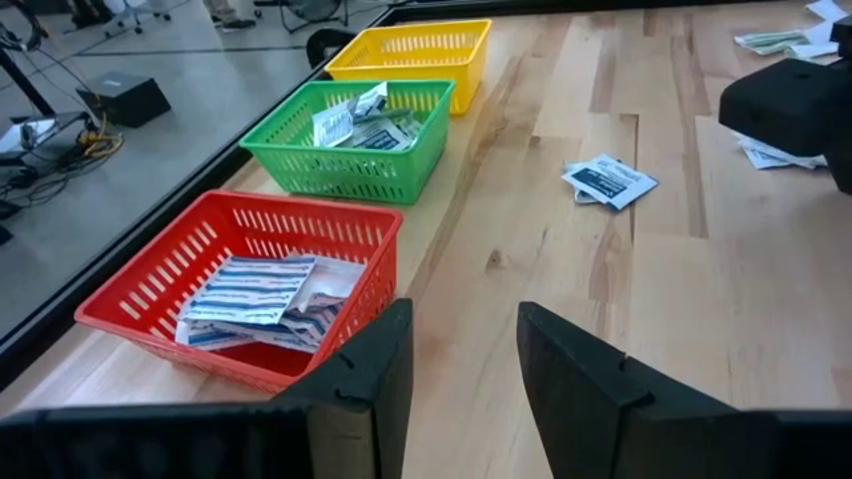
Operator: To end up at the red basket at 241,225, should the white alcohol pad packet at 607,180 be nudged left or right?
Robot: Left.
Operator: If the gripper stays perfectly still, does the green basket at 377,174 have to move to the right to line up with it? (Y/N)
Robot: Y.
